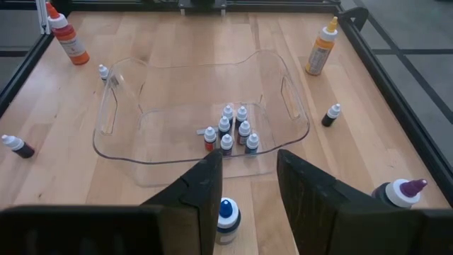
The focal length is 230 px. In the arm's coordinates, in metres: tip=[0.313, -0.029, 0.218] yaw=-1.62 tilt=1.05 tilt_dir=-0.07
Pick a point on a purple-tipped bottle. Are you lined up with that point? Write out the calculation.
Purple-tipped bottle: pixel (398, 193)
Going straight down, the gripper lands: below the image
Gap right in the image ~ 0.186 m
Gap up in the image ~ 0.049 m
Image right, in the arm's axes = (cos(yaw), sin(yaw)) = (cos(-1.62), sin(-1.62)) = (-0.049, -0.999)
Image up, in the arm's axes = (-sin(yaw), cos(yaw)) = (0.999, -0.049)
Move = gap right * image right + gap up * image up = 0.186 * (-0.049, -0.999) + 0.049 * (0.999, -0.049) = (0.040, -0.188) m
Target = tip + move = (0.313, -0.029) + (0.040, -0.188) = (0.353, -0.217) m
Distance to move = sqrt(0.040**2 + (-0.188)**2) = 0.192 m
Lined up (within 0.02 m)? 0.192 >= 0.02, so no
